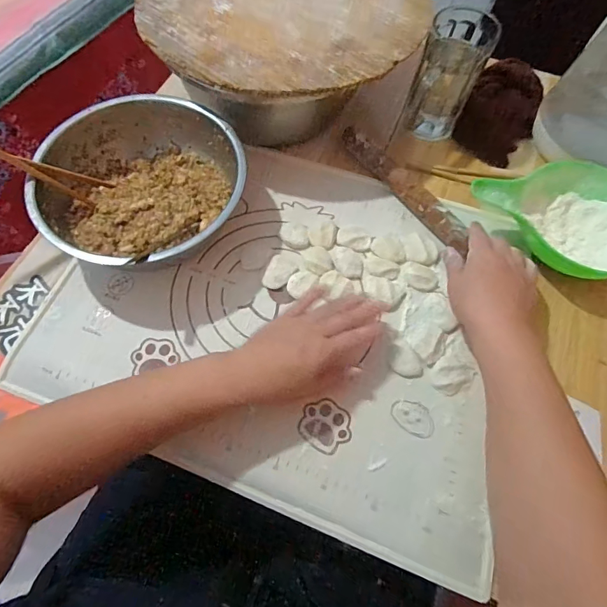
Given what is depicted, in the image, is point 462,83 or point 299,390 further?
point 462,83

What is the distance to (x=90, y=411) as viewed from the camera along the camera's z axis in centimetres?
31.2

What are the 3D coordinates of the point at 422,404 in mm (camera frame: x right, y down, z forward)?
(118, 101, 444)

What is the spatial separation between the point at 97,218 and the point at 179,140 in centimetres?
15.7

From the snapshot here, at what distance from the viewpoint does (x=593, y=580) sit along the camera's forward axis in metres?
0.28

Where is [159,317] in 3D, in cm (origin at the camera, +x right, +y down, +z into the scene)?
(-15.9, 1.5, 45.7)

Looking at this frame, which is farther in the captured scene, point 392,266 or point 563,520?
point 392,266

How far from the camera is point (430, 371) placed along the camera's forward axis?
17.91 inches

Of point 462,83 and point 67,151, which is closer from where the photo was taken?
point 67,151

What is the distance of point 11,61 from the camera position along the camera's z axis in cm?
67.9

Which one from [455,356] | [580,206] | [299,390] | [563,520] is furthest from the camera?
[580,206]

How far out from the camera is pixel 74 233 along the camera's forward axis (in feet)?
1.48

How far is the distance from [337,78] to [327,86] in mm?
15

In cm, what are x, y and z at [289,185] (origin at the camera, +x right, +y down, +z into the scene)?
(-2.3, -18.8, 66.0)

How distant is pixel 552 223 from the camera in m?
0.54

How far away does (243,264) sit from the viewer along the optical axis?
488mm

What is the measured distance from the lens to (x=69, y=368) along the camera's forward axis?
1.401 ft

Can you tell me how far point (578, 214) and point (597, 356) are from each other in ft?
0.57

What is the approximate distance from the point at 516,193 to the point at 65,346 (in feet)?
1.71

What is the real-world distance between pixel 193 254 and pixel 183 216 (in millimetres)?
46

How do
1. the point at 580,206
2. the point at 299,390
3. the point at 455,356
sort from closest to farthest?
1. the point at 299,390
2. the point at 455,356
3. the point at 580,206

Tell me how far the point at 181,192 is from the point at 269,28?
0.711 ft

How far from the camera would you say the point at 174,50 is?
1.478ft
